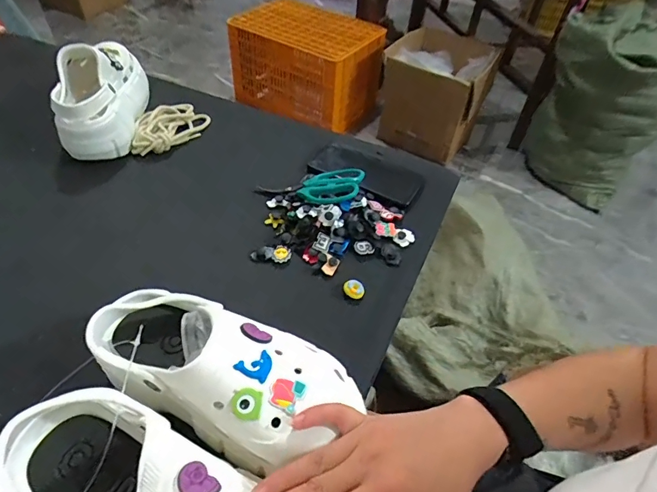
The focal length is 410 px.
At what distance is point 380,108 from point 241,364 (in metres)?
1.67

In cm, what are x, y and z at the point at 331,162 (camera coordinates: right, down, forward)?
(0.5, -12.7, 61.8)

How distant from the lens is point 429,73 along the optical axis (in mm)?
1628

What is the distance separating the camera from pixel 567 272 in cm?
151.9

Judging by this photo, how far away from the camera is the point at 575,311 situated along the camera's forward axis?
1.39m

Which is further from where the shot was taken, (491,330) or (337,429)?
(491,330)

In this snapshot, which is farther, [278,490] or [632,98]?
[632,98]

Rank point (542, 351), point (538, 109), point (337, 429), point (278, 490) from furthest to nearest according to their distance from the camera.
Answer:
1. point (538, 109)
2. point (542, 351)
3. point (337, 429)
4. point (278, 490)

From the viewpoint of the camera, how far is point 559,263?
5.081 feet

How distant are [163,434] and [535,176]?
6.521ft

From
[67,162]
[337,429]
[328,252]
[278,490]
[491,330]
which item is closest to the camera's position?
[278,490]

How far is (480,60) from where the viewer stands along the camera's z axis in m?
1.90

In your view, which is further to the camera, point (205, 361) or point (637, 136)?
point (637, 136)

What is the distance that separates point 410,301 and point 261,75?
1400 millimetres

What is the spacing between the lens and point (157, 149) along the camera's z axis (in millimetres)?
613

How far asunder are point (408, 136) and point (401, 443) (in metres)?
1.66

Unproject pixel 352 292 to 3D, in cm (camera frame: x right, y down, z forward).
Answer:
(2.7, 5.3, 46.4)

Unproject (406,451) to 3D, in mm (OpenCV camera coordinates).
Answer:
(52, 137, 273)

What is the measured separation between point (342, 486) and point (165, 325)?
0.687ft

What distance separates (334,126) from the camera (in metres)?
1.97

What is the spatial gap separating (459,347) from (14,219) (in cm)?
93.5

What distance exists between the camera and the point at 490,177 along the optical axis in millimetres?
1854

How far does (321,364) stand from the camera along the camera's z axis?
13.70 inches
